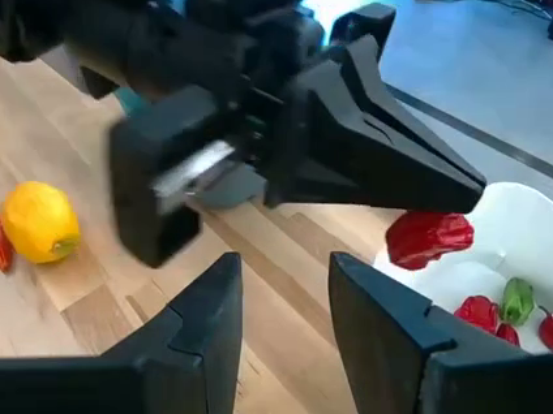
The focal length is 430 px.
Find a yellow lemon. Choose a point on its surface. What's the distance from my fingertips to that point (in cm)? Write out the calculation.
Where the fingertips would meet: pixel (295, 271), depth ≈ 10.9 cm
Yellow lemon: pixel (38, 215), depth ≈ 31.5 cm
Ahead = object depth - fingertip depth = 31.5 - 10.9 = 20.6 cm
Right of the fingertips ≈ -17.1 cm
Down from the fingertips ≈ -0.6 cm
Distance = √(ahead² + right² + down²) = √(20.6² + (-17.1)² + (-0.6)²) = 26.8 cm
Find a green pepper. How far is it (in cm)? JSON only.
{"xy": [519, 298], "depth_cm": 28.3}
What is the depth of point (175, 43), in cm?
17.3
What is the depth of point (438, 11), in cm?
258.7
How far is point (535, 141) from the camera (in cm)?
175.1
